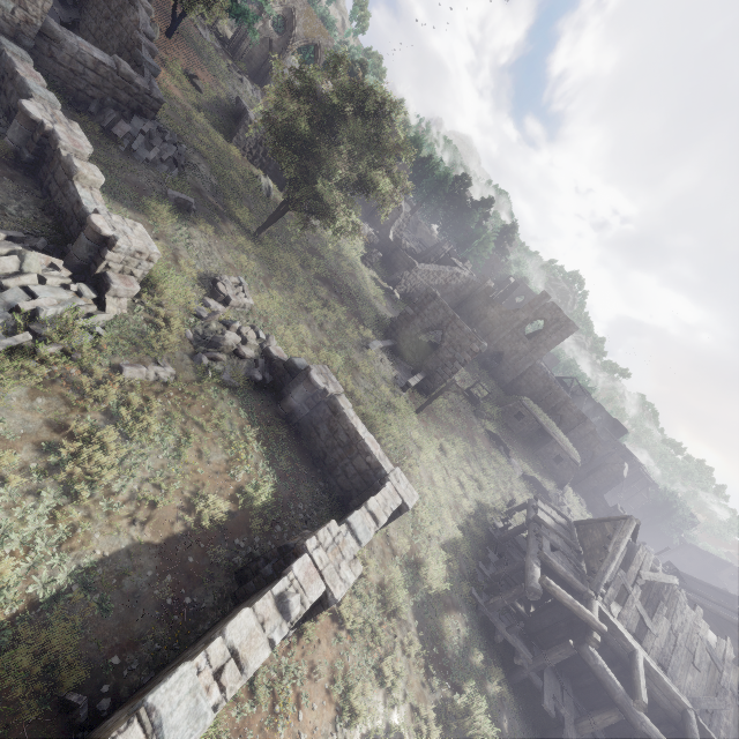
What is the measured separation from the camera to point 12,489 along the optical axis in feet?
21.2

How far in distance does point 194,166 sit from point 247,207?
11.8 feet

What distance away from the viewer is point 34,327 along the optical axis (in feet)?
26.9

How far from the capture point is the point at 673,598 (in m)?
17.0

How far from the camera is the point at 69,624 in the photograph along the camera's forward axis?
19.6 ft

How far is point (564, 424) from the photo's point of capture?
4375 centimetres

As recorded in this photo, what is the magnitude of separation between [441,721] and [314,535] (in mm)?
7952

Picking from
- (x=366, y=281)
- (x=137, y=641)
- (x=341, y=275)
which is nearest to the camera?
(x=137, y=641)

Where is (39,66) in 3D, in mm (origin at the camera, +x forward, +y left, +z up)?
(13562, 12100, 11125)

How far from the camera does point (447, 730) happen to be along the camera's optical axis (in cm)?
1066

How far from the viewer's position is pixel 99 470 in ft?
25.3

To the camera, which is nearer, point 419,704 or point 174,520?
point 174,520

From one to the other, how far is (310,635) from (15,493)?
6.96 metres

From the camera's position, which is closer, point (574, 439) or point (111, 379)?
point (111, 379)

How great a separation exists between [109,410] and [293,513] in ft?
18.5

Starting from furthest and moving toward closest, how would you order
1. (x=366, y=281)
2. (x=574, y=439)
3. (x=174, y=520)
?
(x=574, y=439)
(x=366, y=281)
(x=174, y=520)

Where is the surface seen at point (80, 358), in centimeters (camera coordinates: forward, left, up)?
(866, 678, 26)

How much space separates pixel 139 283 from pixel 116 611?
8507 millimetres

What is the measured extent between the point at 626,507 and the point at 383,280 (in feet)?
202

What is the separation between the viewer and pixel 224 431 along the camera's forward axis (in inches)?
432

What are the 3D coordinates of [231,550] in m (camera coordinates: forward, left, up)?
(8.94, 3.34, -4.37)

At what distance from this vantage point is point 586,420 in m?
42.7

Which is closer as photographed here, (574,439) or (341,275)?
(341,275)
